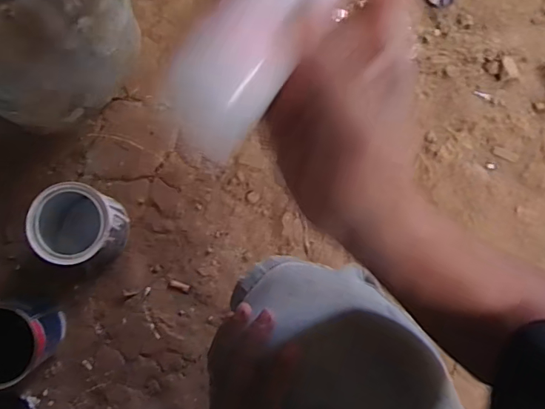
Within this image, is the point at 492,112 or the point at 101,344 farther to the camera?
the point at 492,112

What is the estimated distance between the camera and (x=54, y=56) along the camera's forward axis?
461mm

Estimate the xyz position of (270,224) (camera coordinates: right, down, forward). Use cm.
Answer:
(-0.4, 3.3, 77.8)

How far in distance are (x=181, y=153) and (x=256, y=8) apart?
615 millimetres

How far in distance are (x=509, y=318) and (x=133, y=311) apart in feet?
1.942

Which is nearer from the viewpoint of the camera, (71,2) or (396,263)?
(396,263)

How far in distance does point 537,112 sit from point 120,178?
0.753 m

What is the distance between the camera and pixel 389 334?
14.67 inches

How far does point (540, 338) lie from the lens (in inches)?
10.82

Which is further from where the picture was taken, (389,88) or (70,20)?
(70,20)

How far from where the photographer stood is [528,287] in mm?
297

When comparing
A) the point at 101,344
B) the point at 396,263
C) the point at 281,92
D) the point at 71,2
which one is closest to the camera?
the point at 281,92

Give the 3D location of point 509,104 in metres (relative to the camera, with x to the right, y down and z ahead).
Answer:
(0.424, -0.179, 0.855)

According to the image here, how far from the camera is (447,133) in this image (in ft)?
2.699

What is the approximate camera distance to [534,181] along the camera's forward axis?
2.753ft

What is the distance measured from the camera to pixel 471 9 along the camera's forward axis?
0.874m

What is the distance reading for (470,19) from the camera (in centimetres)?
87.4

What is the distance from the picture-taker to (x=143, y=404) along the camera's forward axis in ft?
2.443

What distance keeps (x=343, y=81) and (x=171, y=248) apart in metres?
0.620

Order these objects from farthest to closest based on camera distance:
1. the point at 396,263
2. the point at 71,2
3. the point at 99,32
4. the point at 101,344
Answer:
the point at 101,344 → the point at 99,32 → the point at 71,2 → the point at 396,263

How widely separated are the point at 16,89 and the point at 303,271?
361mm

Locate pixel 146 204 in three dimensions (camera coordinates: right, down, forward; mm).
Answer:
(-212, -1, 752)

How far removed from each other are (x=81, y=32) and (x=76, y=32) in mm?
24
